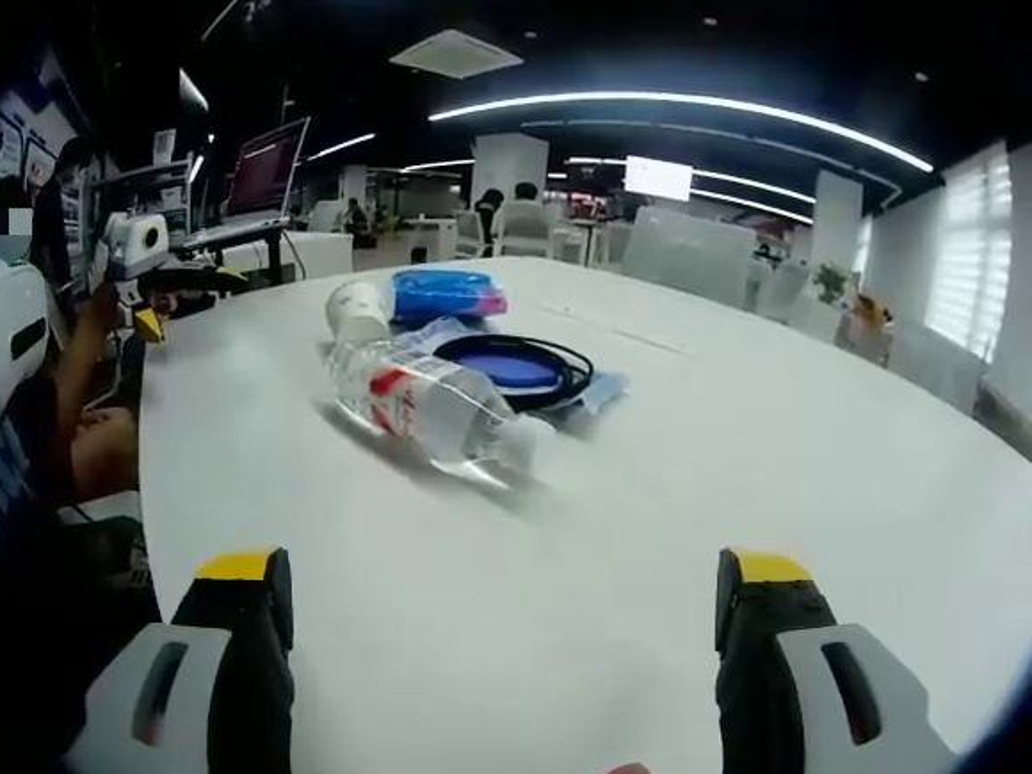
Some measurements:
- Does the bottle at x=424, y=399 span more than 0.08 metres in width? Reply YES or NO.
- NO
- would the white paper cup travel farther from the camera or closer to it on its way to the bottle?
- closer
- To place the white paper cup at the horizontal centre of the image, should we move it left or right?
- right
